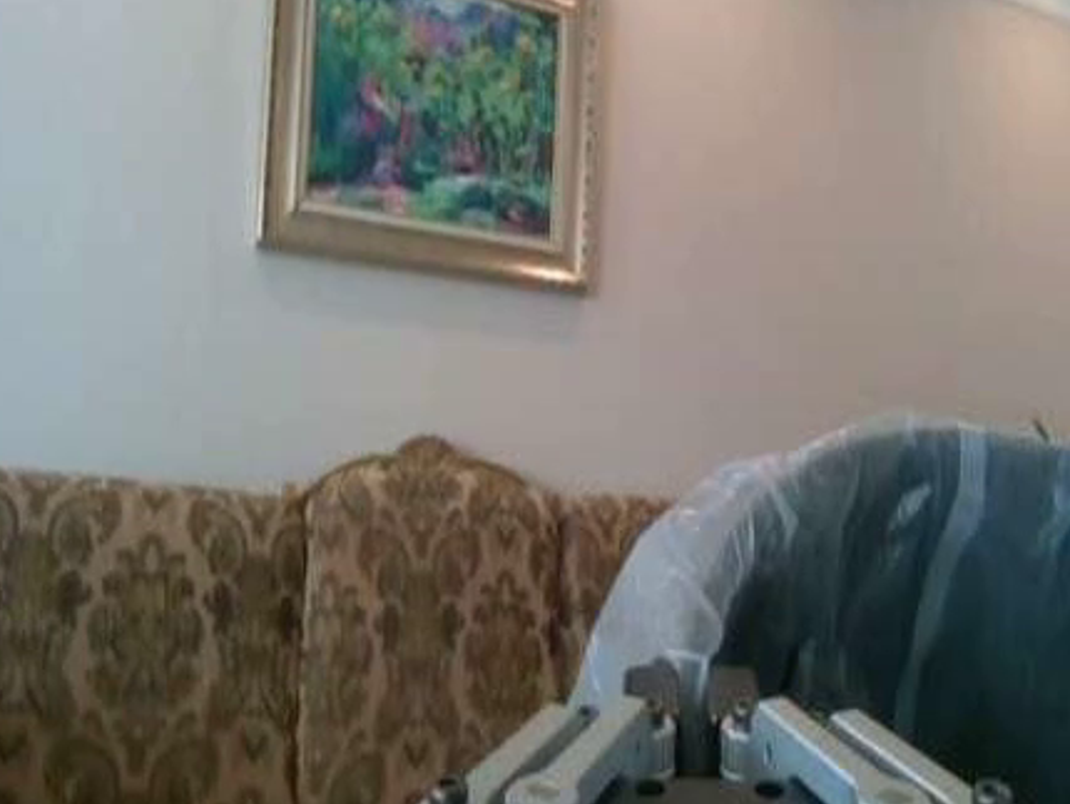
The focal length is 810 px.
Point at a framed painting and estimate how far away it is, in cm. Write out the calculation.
Location: (431, 93)
Opposite edges: (270, 77), (600, 97)
Span in the image = √((600 − 270)² + (97 − 77)²) = 331 px
Actual span ≈ 80.2 cm
Depth = focal length × actual span / span in the image = 810 × 80.2 / 331 = 196.3 cm
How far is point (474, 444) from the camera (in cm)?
200.0
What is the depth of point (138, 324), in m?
1.718
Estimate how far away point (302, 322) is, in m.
1.856
